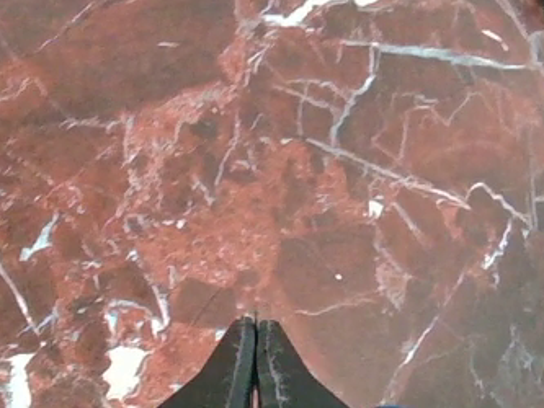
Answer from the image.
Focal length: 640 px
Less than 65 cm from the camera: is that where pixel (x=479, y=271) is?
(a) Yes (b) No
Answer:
a
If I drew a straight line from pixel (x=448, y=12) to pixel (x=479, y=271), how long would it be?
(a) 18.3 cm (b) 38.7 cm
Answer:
a
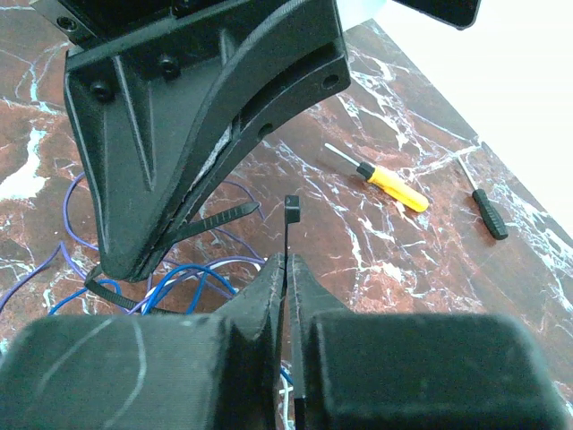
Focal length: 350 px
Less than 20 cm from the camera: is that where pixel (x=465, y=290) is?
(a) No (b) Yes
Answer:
a
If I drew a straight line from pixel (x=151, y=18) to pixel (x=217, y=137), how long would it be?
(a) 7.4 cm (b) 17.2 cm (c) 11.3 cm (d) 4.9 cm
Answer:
d
